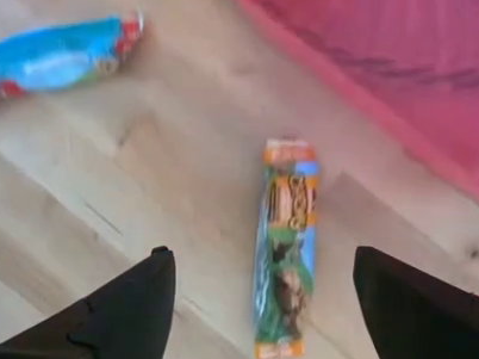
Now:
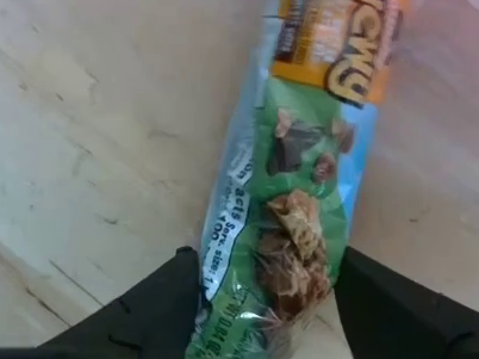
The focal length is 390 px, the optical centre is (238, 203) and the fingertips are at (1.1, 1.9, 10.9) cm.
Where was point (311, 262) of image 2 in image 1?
[299, 293]
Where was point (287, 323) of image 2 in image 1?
[293, 318]
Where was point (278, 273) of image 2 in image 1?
[286, 300]
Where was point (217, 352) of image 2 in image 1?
[267, 335]
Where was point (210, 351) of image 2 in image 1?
[264, 335]
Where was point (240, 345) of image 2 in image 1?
[276, 331]
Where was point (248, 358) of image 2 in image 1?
[280, 336]
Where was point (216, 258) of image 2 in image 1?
[260, 298]
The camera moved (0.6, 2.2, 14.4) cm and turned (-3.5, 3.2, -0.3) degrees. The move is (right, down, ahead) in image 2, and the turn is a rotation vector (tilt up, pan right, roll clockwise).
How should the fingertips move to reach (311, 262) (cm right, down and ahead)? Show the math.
In image 1: (299, 293)
Lens distortion: small, but the point shifts too little to triangulate reliably
Depth by eye ≈ 8.9 cm
Right of the camera = (x - centre x) · depth / focal length = (311 - 238) · 8.9 / 390 = 1.7 cm
Down from the camera = (y - centre y) · depth / focal length = (262 - 203) · 8.9 / 390 = 1.3 cm
Offset = (right, down, depth) - fingertips = (1.7, 1.3, 8.9) - (1.1, 1.9, 10.9) = (0.6, -0.6, -2.0) cm
Would the fingertips close on that exact spot? maybe
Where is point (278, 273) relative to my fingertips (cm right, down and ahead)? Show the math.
In image 1: (286, 300)
Lens distortion: small, but the point shifts too little to triangulate reliably
Depth by eye ≈ 8.8 cm
Right of the camera = (x - centre x) · depth / focal length = (278 - 238) · 8.8 / 390 = 0.9 cm
Down from the camera = (y - centre y) · depth / focal length = (273 - 203) · 8.8 / 390 = 1.6 cm
Offset = (right, down, depth) - fingertips = (0.9, 1.6, 8.8) - (1.1, 1.9, 10.9) = (-0.2, -0.3, -2.1) cm
Would the fingertips close on that exact spot? yes
